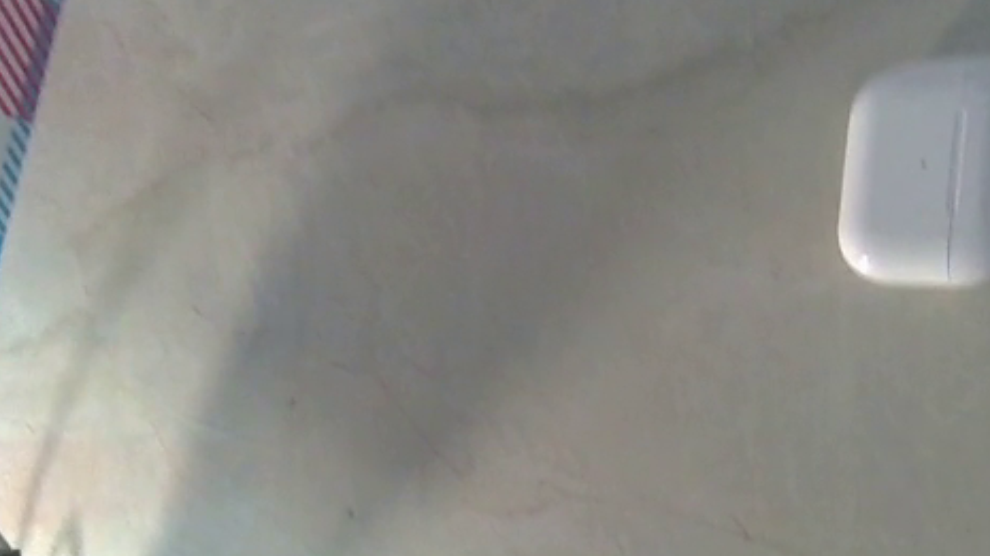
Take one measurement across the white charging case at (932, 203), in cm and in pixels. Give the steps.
Real span ≈ 5.9 cm
Opposite edges: (925, 285), (947, 58)
Span in the image = √((947 - 925)² + (285 - 58)²) = 228 px
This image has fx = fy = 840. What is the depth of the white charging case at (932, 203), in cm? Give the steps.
Depth = focal length · real span / span in the image = 840 · 5.9 / 228 = 21.7 cm
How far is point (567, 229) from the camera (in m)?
0.30
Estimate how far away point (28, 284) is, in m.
0.54
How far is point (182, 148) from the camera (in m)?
0.45
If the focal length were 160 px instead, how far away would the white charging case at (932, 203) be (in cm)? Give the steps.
Depth = focal length · real span / span in the image = 160 · 5.9 / 228 = 4.1 cm
